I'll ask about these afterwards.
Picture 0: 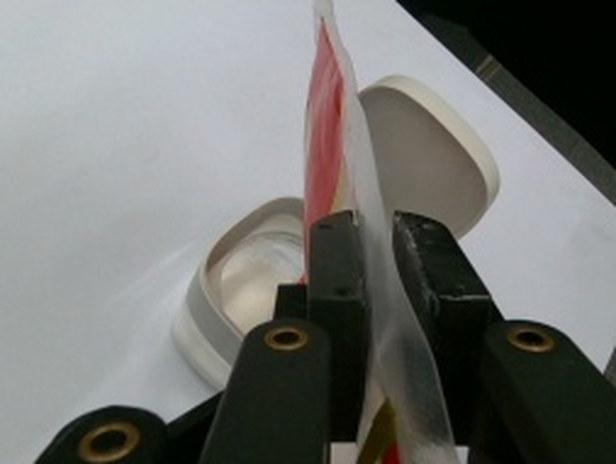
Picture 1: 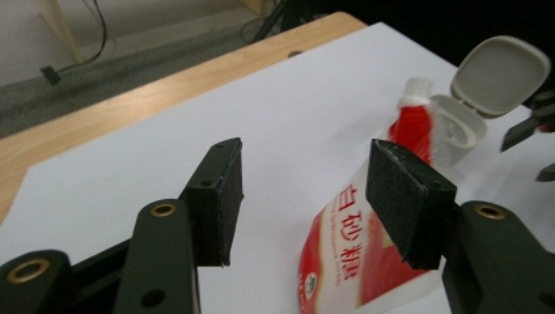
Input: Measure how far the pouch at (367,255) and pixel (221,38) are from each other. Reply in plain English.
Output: 1756 millimetres or so.
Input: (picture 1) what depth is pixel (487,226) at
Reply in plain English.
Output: Close to 64 millimetres.
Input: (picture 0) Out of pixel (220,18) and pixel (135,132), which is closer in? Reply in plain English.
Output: Should be pixel (135,132).
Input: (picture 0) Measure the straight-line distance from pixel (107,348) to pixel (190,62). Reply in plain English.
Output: approx 214 millimetres
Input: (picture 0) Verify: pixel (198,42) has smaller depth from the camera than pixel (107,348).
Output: No
